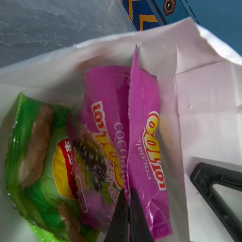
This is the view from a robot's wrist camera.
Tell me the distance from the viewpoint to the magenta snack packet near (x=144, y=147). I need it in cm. About 10.5 cm.
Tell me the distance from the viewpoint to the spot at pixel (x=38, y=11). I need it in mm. 356 mm.
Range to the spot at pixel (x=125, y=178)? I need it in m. It's roughly 0.087 m from the lens.
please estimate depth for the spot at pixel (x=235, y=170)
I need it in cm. It's 9.2 cm away.
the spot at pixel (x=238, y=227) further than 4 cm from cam Yep
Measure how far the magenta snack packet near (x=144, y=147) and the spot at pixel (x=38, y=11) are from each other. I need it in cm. 44.3 cm
